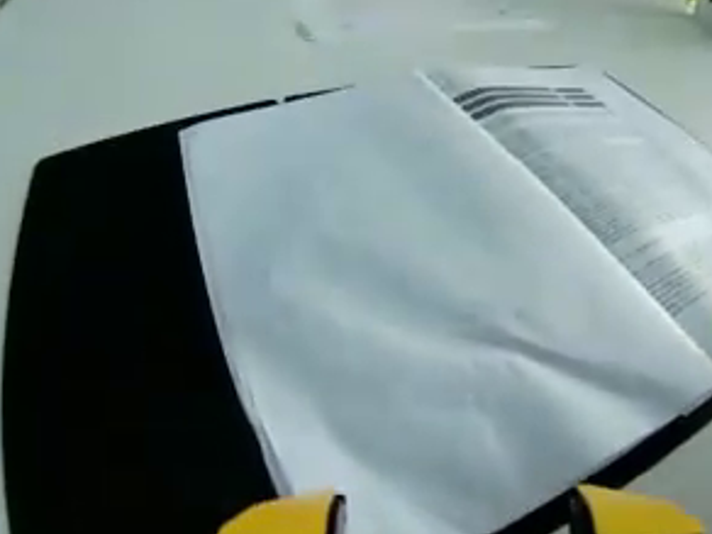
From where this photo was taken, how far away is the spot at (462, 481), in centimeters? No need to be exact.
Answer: approx. 16 cm
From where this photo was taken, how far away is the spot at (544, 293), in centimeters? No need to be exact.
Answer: approx. 22 cm
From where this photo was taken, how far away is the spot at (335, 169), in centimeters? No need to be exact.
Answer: approx. 29 cm
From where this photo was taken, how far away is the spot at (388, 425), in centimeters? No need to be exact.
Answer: approx. 18 cm
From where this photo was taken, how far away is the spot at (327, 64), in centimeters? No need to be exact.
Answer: approx. 41 cm
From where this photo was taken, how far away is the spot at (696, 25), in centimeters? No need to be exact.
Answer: approx. 65 cm
